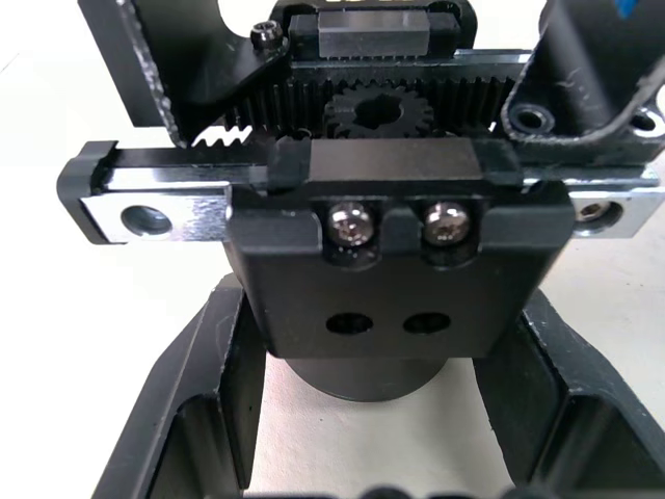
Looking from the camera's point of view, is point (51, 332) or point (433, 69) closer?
point (433, 69)

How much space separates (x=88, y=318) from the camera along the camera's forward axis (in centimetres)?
11.3

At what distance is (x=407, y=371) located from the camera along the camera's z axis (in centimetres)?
8.2

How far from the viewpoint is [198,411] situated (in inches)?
2.27

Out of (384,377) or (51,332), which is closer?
(384,377)

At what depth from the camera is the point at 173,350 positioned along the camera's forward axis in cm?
6.6

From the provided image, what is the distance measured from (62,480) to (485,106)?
11.3cm

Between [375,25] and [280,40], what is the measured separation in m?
0.018

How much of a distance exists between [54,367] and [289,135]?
0.291ft

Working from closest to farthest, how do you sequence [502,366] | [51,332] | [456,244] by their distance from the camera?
[456,244]
[502,366]
[51,332]

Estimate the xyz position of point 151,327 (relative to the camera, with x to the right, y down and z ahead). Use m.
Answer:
(-0.048, 0.022, 0.109)

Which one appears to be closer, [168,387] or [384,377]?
[168,387]

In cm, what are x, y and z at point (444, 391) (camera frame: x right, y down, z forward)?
(2.7, 3.4, 9.6)

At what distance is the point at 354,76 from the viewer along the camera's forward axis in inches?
2.49

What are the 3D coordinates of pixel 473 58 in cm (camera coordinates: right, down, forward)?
(2.2, -2.9, 6.4)

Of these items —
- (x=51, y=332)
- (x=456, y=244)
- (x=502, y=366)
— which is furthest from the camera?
(x=51, y=332)

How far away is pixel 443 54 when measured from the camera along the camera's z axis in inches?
2.50

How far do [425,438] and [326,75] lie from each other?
0.077m

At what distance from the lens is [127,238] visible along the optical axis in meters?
0.058

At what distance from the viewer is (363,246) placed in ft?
0.168

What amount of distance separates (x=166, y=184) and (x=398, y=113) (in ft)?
0.114

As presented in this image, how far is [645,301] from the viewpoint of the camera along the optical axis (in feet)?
0.352
